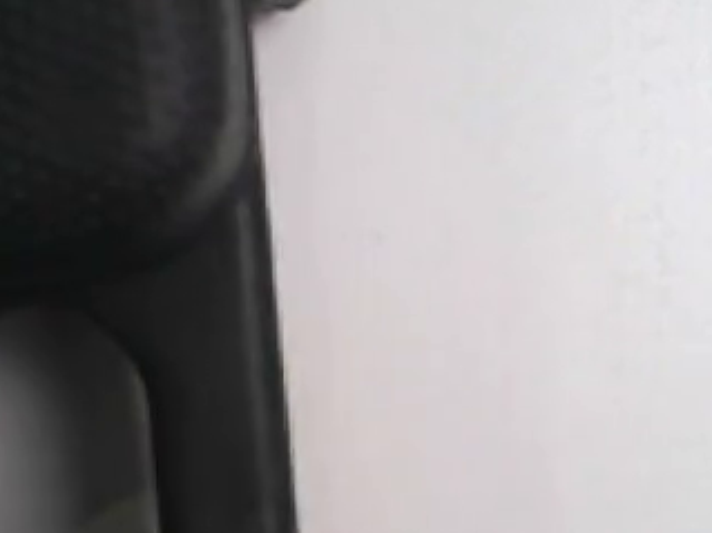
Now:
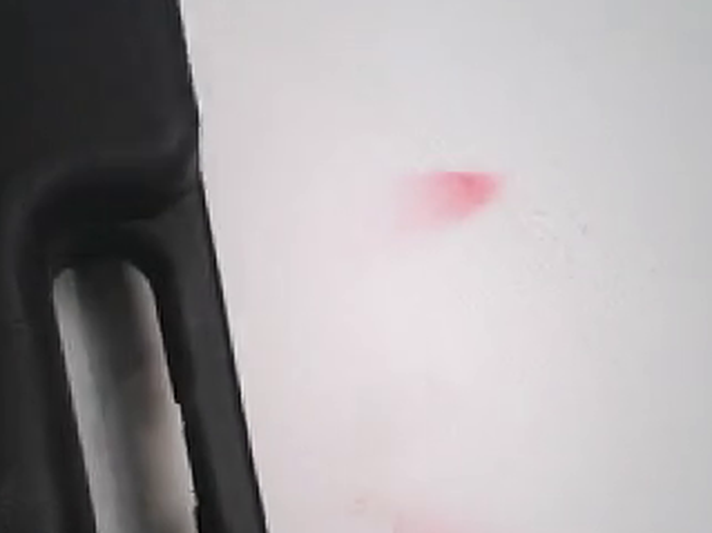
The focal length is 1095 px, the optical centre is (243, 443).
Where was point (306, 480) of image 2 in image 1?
out of view
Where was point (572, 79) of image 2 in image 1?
out of view
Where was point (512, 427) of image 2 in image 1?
out of view
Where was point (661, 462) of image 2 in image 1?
out of view
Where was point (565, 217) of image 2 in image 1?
out of view
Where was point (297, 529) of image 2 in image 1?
out of view
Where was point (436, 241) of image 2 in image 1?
out of view
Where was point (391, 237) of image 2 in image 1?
out of view
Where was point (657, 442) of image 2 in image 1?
out of view
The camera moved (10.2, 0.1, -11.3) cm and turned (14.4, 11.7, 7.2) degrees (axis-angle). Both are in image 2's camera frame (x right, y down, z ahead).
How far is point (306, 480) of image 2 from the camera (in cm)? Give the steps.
Same point in image 1: out of view, so can't triangulate
Depth by eye ≈ 27.9 cm
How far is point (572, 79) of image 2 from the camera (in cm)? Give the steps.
Same point in image 1: out of view, so can't triangulate
Depth by eye ≈ 30.3 cm
